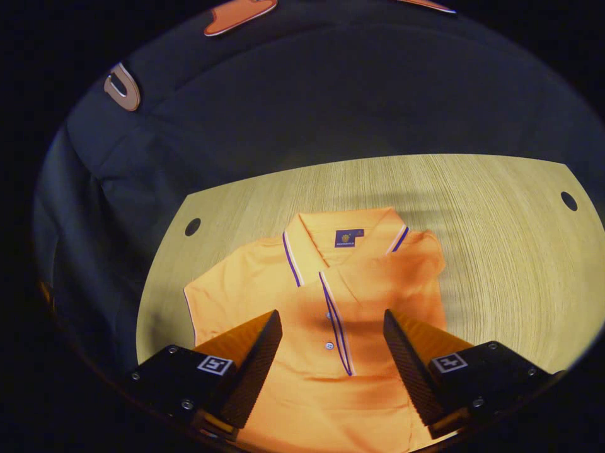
What depth would a depth sensor at the camera report for the orange polo shirt at 358,384 (centimeters)?
Answer:
15.0
What depth would a depth sensor at the camera report for the spot at pixel 438,262 (centimeters)?
Answer:
19.0
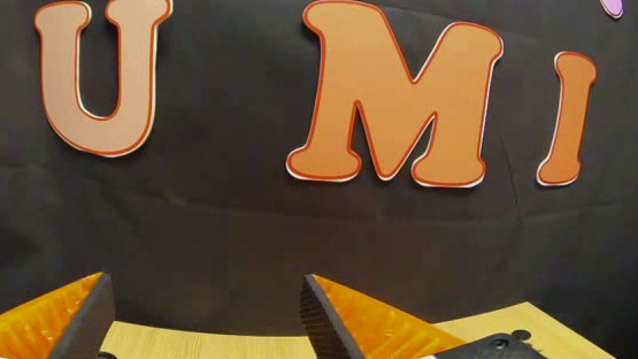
What depth would a depth sensor at the camera report for the spot at pixel 132,6 (centimeters)?
Answer:
48.4
What depth would a depth sensor at the camera report for the spot at pixel 491,155 (centimeters)?
Answer:
67.9
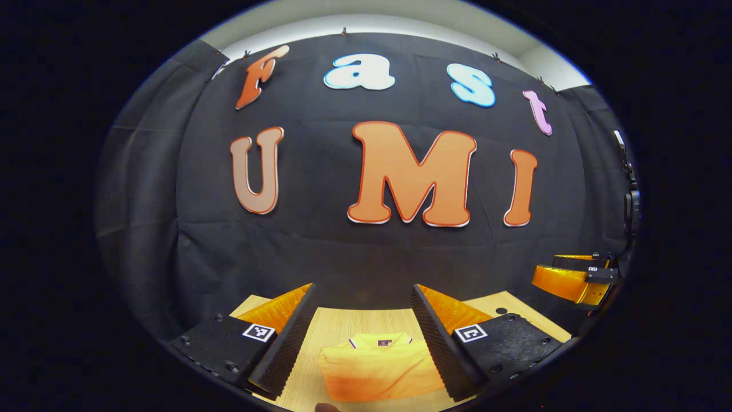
What depth would a depth sensor at the camera report for the spot at pixel 507,232 (centimeters)?
Answer:
53.5
What depth would a depth sensor at the camera report for the table at 337,320 (centimeters)?
Answer:
52.7
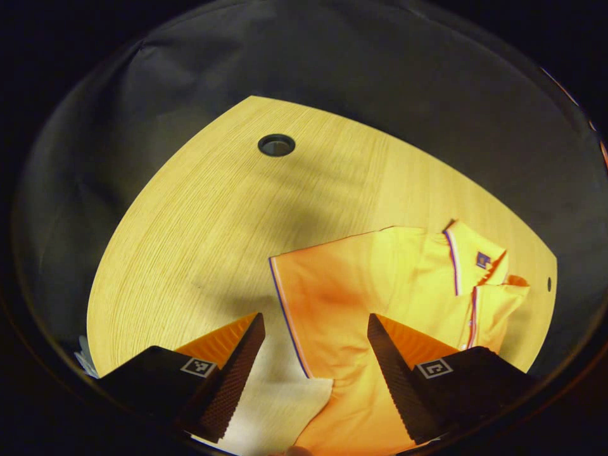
What depth would a depth sensor at the camera report for the wooden table at 198,209 (centimeters)?
Answer:
22.9
What depth would a depth sensor at the camera report for the spot at pixel 316,360 (centimeters)?
Answer:
17.0
